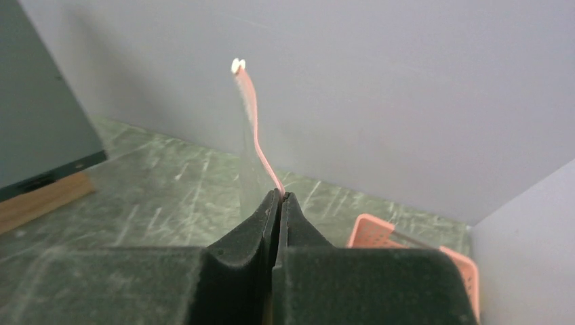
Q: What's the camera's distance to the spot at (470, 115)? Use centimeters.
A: 43.6 cm.
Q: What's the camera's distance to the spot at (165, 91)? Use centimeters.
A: 54.7 cm.
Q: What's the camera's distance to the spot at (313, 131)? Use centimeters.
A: 53.6 cm.
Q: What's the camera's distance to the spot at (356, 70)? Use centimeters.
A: 42.6 cm.
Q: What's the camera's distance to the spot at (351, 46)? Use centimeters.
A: 40.1 cm.
